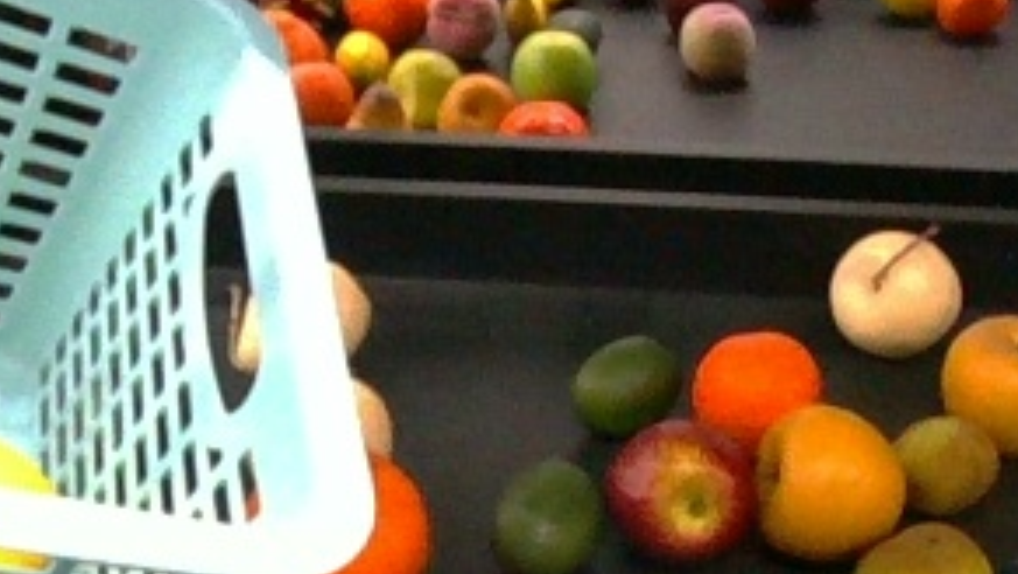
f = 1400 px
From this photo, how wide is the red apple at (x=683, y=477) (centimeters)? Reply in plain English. For the red apple at (x=683, y=477), the width is 8.6 centimeters.
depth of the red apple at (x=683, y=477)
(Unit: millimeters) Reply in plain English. The red apple at (x=683, y=477) has a depth from the camera of 778 millimeters.
